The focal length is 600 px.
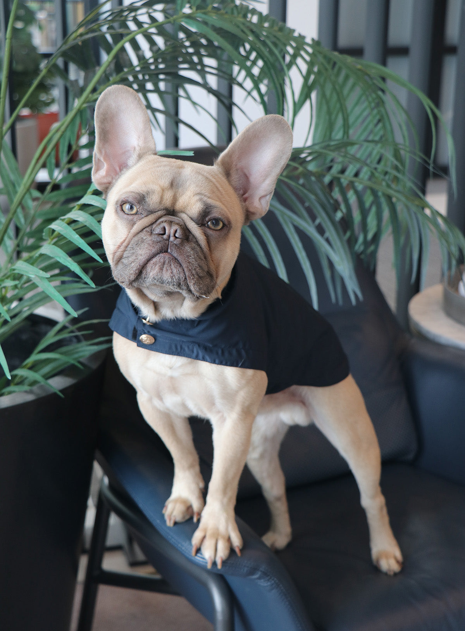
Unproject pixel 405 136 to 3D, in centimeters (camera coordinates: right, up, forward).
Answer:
(33, 34, 116)

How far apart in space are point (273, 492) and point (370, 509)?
18cm

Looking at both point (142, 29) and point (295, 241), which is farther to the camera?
point (295, 241)

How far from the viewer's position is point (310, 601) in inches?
38.4

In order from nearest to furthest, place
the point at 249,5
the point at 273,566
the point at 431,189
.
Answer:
1. the point at 273,566
2. the point at 249,5
3. the point at 431,189

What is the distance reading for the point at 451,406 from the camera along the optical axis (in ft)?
4.39

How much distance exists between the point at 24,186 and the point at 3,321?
0.84ft

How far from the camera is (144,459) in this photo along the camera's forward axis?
100 centimetres

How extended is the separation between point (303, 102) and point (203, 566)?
2.48 feet

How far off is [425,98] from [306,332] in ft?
1.55

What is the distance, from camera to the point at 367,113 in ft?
4.65

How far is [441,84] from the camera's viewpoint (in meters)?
4.16

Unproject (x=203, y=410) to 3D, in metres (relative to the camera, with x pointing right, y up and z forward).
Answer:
(-0.04, -0.14, 0.88)

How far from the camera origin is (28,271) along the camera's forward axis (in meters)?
0.80

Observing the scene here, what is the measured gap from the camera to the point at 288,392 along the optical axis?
3.41 ft

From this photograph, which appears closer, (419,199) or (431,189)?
(419,199)

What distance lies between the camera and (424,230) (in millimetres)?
1093

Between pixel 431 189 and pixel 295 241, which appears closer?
pixel 295 241

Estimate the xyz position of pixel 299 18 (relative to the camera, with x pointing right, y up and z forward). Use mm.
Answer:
(260, 1148, 2336)

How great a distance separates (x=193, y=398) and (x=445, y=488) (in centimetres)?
72

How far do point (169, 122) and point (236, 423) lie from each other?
3.13 ft

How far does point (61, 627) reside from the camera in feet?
3.59

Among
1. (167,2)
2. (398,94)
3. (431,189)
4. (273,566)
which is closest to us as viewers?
(273,566)
